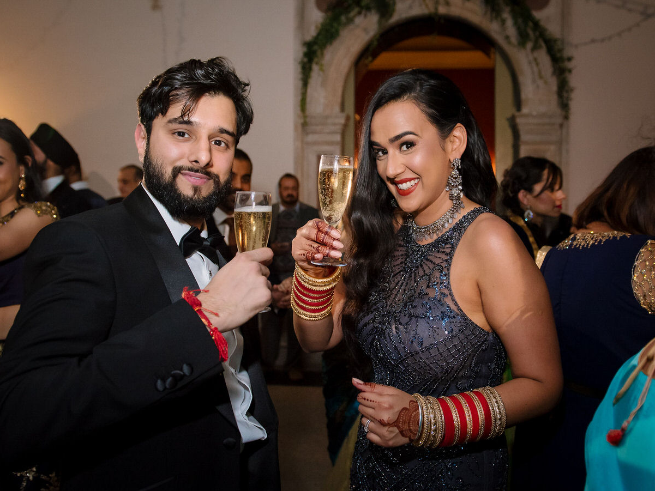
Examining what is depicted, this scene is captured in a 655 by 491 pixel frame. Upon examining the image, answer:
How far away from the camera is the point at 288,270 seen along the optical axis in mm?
4671

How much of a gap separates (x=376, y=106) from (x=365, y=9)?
440 cm

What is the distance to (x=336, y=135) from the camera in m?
5.52

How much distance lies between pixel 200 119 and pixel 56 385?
73 cm

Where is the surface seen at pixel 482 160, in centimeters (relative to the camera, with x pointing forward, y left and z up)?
(162, -52, 29)

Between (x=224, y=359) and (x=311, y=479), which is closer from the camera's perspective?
(x=224, y=359)

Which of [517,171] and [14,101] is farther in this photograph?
[14,101]

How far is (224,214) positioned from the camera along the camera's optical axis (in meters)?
5.53

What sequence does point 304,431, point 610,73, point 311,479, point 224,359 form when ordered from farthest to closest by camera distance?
point 610,73
point 304,431
point 311,479
point 224,359

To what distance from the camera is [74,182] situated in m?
3.94

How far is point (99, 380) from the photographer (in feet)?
2.87

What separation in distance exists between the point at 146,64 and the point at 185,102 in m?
5.16

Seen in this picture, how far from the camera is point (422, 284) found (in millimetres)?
1499

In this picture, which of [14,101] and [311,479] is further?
[14,101]

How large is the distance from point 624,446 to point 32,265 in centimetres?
121

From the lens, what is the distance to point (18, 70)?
596cm

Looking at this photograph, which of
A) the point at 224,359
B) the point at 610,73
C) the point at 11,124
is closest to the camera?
the point at 224,359

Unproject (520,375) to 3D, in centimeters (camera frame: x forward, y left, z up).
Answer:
(133, -53, -36)

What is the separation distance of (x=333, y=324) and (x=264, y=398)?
1.32 feet

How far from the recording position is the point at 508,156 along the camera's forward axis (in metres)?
5.66

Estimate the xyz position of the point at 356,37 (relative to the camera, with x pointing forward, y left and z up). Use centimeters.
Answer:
(548, -33, 237)

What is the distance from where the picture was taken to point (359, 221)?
1795 mm

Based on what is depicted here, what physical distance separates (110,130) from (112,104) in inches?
12.6
